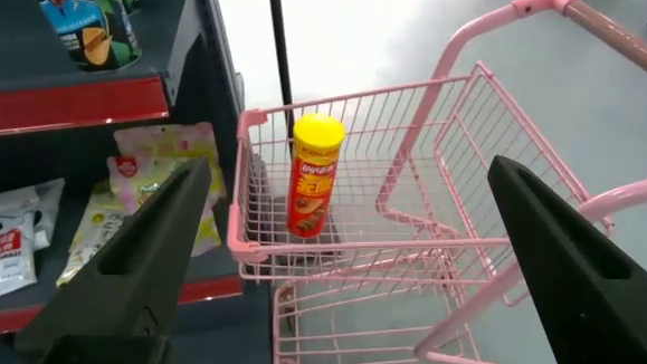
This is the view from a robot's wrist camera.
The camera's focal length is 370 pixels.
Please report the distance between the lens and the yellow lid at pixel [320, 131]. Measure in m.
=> Approximately 0.484 metres
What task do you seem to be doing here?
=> Moving snacks between a shelf and a cart.
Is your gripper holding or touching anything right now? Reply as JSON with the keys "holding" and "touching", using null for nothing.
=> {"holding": null, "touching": null}
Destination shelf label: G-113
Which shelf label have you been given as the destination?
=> The destination shelf label is G-113.
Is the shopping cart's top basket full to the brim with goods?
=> No, it's mostly empty.
